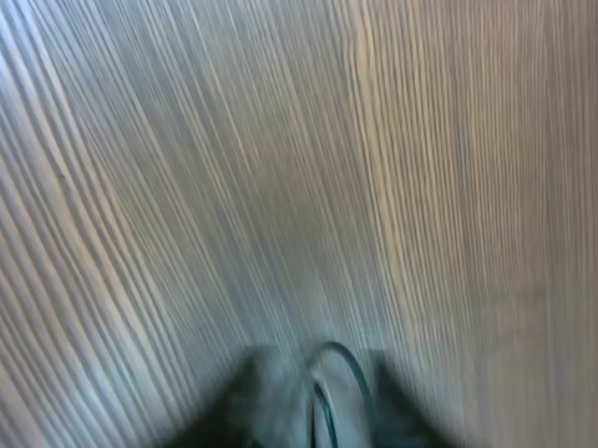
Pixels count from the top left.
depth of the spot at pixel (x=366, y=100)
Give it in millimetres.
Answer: 191mm
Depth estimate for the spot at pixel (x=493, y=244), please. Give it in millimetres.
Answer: 229mm
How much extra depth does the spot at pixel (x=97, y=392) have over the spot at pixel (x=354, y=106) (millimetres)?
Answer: 43mm
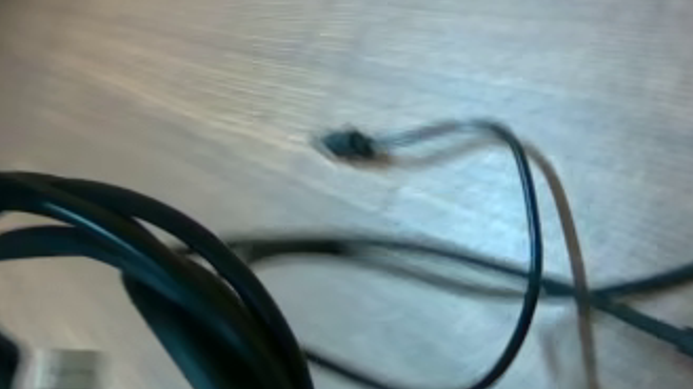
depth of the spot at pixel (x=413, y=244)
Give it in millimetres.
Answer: 251mm
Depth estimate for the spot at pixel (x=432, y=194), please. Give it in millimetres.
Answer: 254mm
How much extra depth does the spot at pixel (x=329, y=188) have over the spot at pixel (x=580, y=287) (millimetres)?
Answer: 88mm
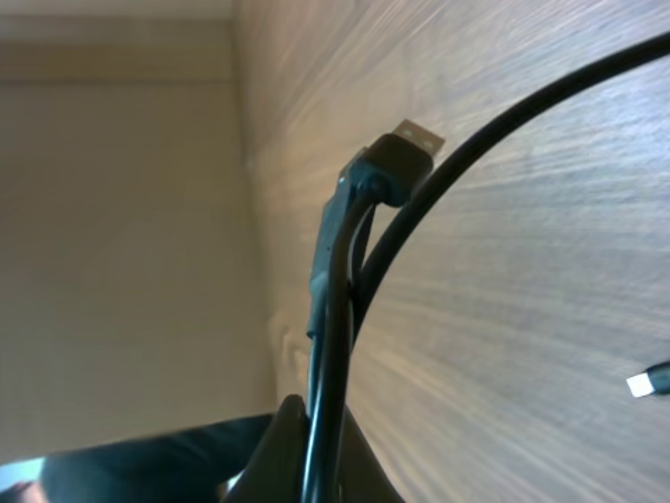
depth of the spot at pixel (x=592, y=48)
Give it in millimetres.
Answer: 182mm
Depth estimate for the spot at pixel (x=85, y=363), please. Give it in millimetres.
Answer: 808mm
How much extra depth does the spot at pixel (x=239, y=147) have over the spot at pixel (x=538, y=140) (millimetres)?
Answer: 669mm
